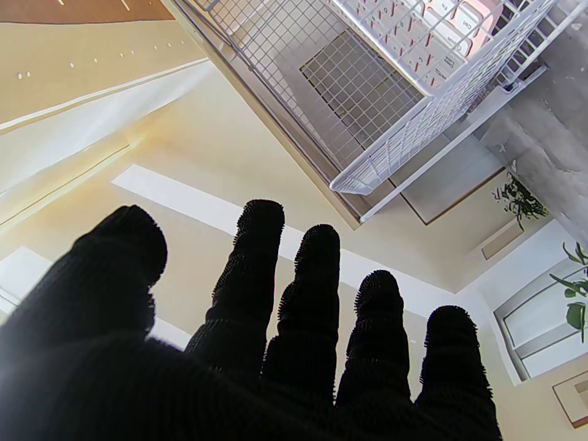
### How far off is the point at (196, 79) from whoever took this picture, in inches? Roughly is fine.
26 inches.

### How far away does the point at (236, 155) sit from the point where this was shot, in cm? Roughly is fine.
61 centimetres.

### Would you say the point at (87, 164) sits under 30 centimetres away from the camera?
No.

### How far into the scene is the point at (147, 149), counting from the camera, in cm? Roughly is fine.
66 centimetres.

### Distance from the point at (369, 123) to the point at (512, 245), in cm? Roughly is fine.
29 centimetres.

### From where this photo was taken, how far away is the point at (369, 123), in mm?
542 millimetres.

